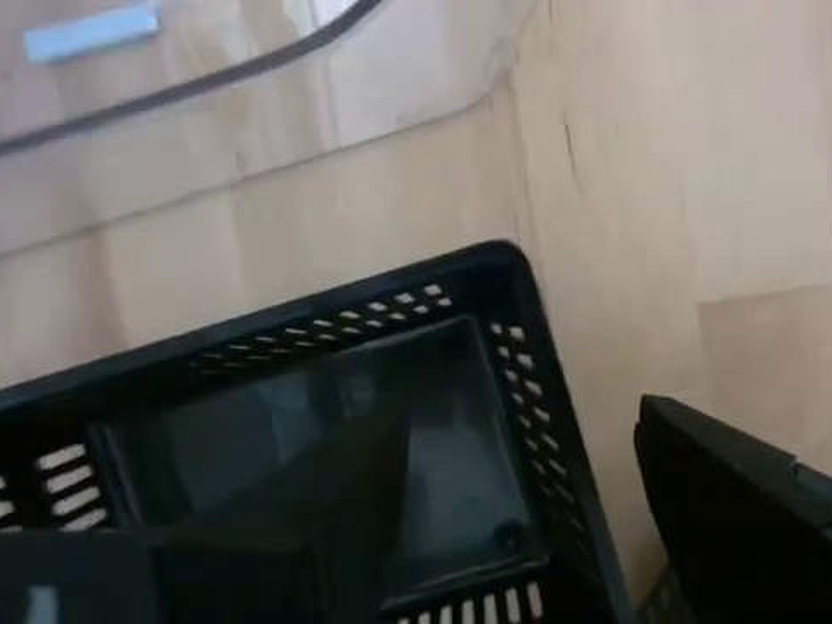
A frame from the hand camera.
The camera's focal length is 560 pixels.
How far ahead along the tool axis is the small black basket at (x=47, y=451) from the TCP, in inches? ~1.8 in
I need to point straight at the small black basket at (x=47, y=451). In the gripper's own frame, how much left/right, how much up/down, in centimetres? left: 13.9 cm, then down: 4.1 cm
